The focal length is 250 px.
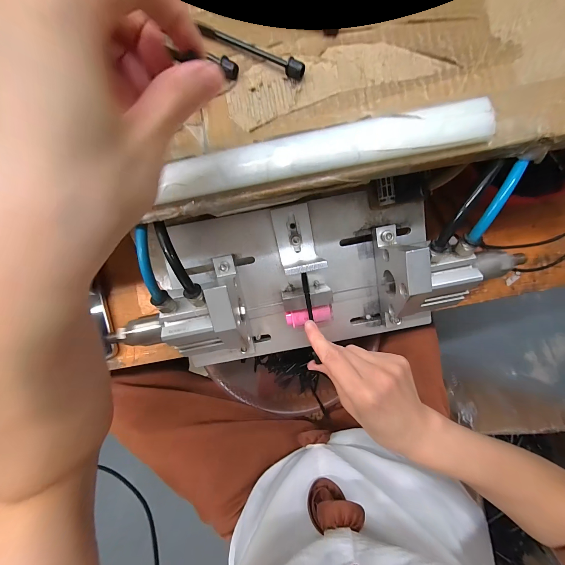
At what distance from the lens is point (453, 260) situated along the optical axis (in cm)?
21.5

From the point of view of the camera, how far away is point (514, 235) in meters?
0.30

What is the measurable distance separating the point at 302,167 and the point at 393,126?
0.06 m

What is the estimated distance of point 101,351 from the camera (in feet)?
0.56

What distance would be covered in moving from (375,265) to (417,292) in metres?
0.07

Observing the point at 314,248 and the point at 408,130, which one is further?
the point at 314,248

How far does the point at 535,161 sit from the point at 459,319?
1249 millimetres

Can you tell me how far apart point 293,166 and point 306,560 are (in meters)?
0.30

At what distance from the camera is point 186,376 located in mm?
447

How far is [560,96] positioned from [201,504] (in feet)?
1.88

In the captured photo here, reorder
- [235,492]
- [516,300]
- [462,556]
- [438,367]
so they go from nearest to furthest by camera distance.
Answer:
1. [462,556]
2. [235,492]
3. [438,367]
4. [516,300]

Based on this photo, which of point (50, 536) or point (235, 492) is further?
point (235, 492)

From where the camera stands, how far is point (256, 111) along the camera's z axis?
7.31 inches

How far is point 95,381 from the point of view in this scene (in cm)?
16.9

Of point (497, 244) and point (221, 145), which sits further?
point (497, 244)

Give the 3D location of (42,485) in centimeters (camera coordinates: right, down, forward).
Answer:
(-16.1, 13.6, 16.9)

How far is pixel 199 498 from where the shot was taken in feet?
1.20

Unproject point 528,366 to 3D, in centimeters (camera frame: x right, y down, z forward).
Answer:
(98.1, 33.5, 100.4)

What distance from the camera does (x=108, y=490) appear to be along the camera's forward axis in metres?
0.47

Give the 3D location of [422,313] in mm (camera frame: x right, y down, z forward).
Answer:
(160, 36, 287)

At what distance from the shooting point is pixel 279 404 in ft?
1.74

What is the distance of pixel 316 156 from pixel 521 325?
1.41 metres

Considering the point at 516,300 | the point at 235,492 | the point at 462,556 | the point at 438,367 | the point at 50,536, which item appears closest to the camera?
the point at 50,536
